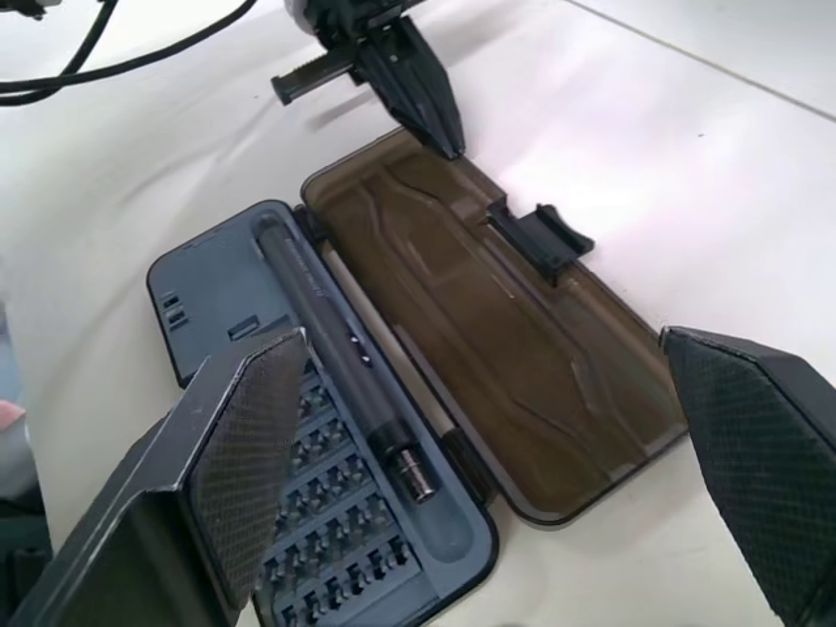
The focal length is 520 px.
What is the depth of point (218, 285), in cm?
24.7
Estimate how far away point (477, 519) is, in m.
0.169
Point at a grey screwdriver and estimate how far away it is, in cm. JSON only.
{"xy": [389, 438], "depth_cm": 18.8}
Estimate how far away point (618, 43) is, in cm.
30.8
